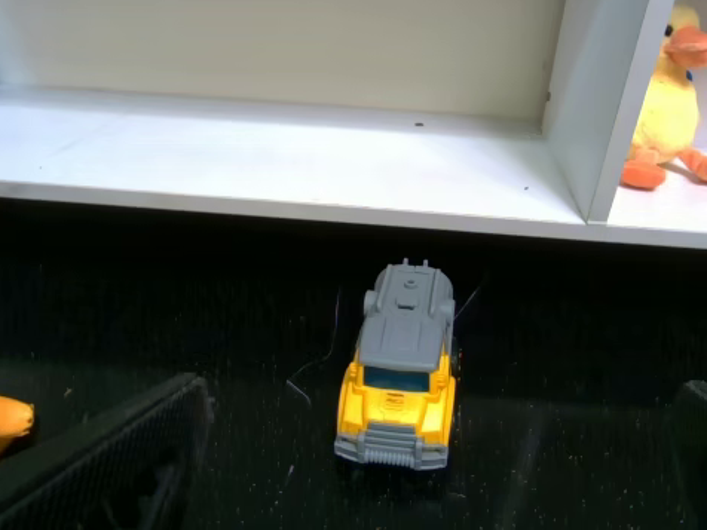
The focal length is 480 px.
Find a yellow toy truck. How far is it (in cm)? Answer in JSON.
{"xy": [397, 395], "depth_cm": 23.5}
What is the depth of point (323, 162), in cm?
35.0
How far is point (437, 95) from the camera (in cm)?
43.8
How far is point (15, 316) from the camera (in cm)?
33.4
